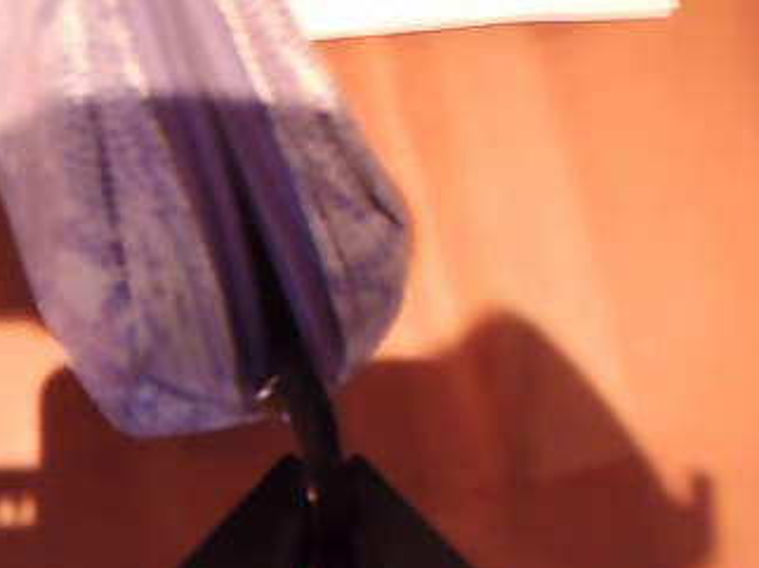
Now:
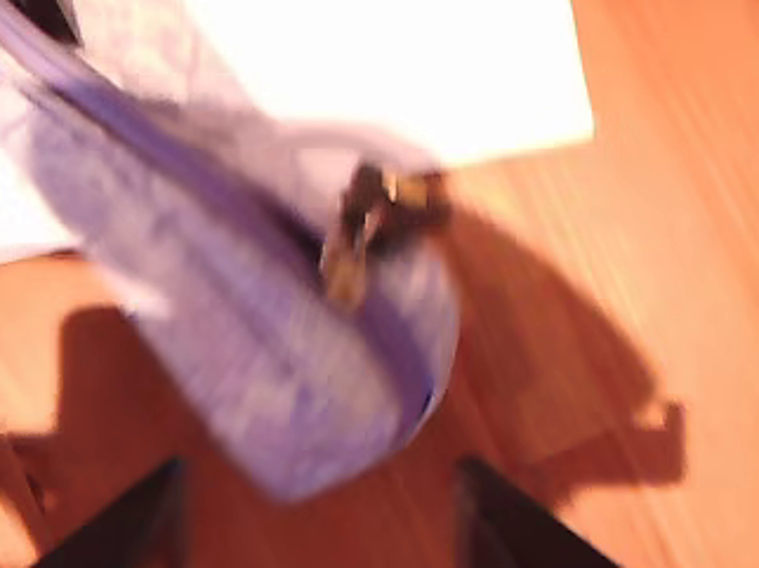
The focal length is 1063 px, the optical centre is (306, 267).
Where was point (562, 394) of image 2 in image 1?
[584, 395]
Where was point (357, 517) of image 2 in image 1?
hidden
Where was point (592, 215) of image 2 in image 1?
[659, 185]
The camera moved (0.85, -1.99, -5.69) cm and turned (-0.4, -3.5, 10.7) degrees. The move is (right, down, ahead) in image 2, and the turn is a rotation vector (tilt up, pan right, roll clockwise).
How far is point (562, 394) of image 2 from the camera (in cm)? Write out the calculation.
Match in image 1: (584, 395)
Lens distortion: small
Without the rotation = (584, 395) rotated by (0.4, 3.5, -10.7) degrees = (673, 329)
Disparity in x = 673 − 562 = 111 px
Pixels from centre = 673 − 306 = 367 px
Depth = (focal length × move right − pixels from centre × move ahead) / disparity = (1063 × 0.85 − 367 × (-5.69)) / 111 = (903.55 − (-2088.23)) / 111 = 2991.78 / 111 = 27.0 cm
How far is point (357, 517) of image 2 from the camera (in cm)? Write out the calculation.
Match in image 1: hidden, so can't triangulate
Estimated depth ≈ 26.8 cm
